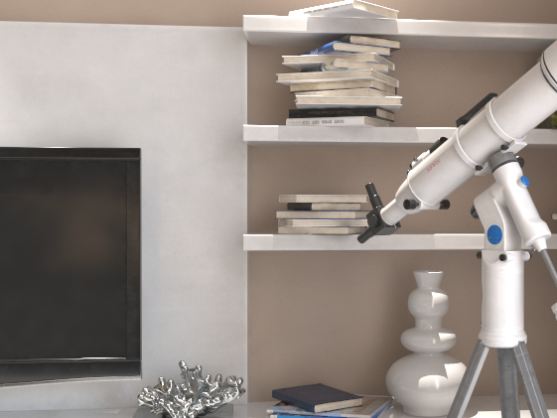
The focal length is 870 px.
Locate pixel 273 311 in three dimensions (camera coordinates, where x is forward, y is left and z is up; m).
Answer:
(2.89, 0.01, -0.33)

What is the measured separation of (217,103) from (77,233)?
1.90ft

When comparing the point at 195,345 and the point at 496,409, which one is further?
the point at 195,345

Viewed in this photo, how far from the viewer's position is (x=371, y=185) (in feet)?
6.90

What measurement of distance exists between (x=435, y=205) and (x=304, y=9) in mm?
968

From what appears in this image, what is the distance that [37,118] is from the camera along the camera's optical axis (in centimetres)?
288

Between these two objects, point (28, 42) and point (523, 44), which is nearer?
point (523, 44)

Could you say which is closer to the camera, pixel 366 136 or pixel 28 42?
pixel 366 136

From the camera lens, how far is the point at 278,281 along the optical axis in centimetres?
289

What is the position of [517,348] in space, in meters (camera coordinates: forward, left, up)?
(1.73, -0.48, -0.29)

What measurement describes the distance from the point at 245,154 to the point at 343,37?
1.67ft

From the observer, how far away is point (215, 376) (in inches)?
108

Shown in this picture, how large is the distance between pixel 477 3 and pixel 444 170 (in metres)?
1.19

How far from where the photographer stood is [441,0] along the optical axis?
285cm

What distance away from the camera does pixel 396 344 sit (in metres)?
2.87

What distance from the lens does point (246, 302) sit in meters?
2.85

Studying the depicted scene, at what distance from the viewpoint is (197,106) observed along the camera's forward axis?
2.85 metres

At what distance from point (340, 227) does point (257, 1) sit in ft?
2.67

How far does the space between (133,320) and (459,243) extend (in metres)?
1.00

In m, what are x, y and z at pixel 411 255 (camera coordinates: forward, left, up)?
(2.86, -0.44, -0.15)

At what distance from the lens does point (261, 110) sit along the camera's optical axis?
289cm
